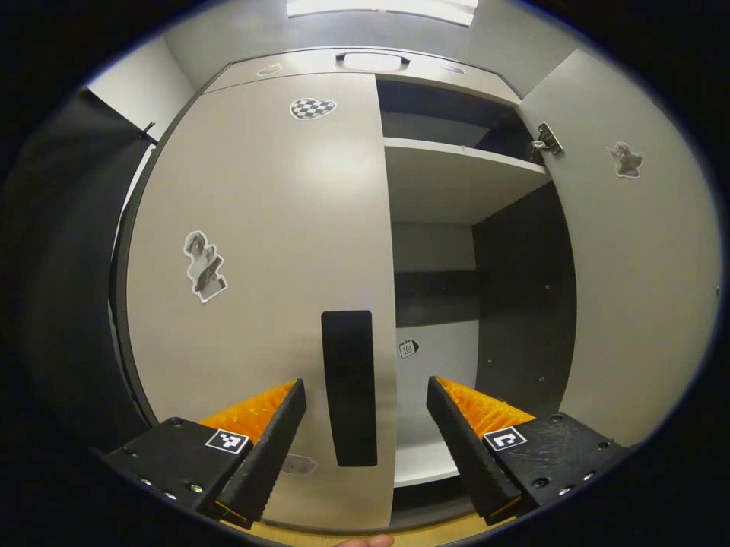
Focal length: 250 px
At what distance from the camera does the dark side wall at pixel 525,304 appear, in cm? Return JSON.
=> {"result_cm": 32.8}
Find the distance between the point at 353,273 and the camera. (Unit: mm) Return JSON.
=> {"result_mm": 168}
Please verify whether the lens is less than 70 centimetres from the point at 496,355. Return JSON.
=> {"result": true}
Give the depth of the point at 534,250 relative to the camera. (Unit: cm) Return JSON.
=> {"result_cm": 30.2}
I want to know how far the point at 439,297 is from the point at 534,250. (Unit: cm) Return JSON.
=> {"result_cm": 23.3}
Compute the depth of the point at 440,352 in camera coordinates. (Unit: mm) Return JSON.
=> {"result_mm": 478}
